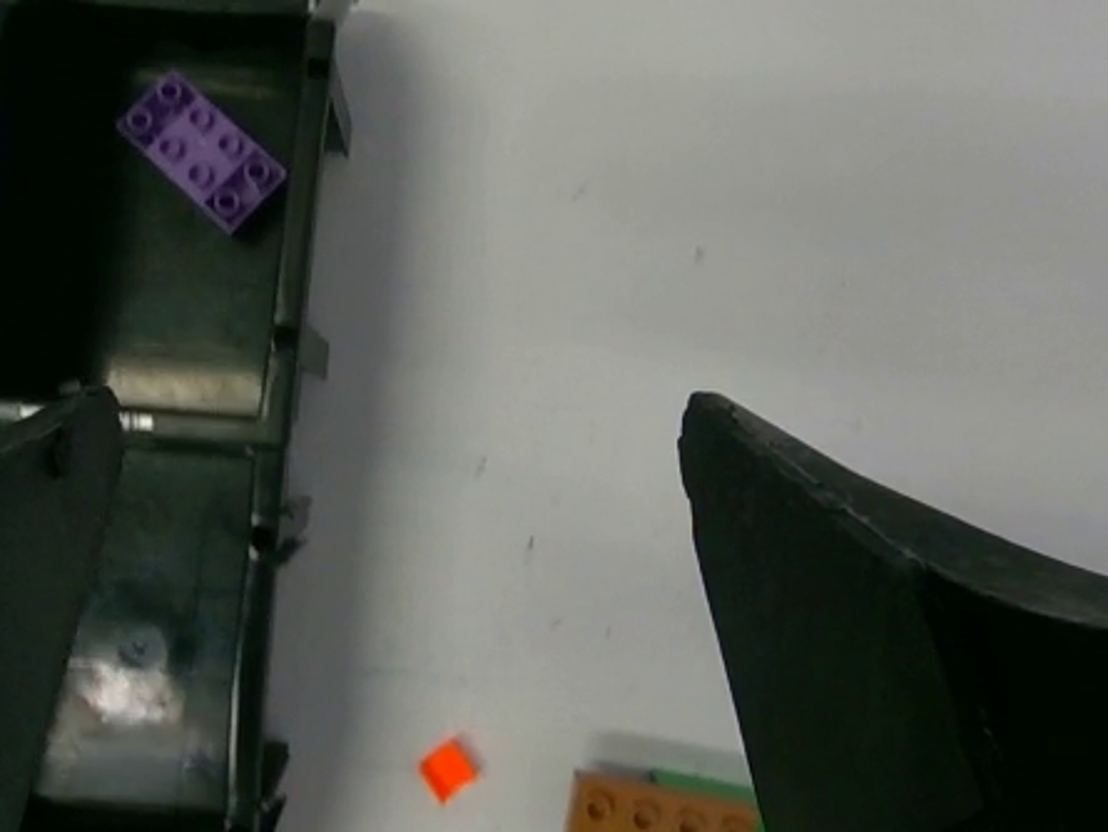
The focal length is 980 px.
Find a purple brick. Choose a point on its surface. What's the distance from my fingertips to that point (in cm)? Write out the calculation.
Where the fingertips would meet: at (394, 413), depth ≈ 14.9 cm
Purple brick: at (202, 155), depth ≈ 37.4 cm
Forward = object depth − fingertip depth = 37.4 − 14.9 = 22.5 cm
Right of the fingertips ≈ -8.1 cm
Down from the fingertips ≈ -7.0 cm
Total distance = √(forward² + right² + down²) = √(22.5² + (-8.1)² + (-7.0)²) = 24.9 cm
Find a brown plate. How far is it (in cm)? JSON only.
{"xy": [661, 828], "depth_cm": 33.6}
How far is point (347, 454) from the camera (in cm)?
38.2
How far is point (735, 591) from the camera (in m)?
0.121
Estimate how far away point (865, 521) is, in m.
0.092
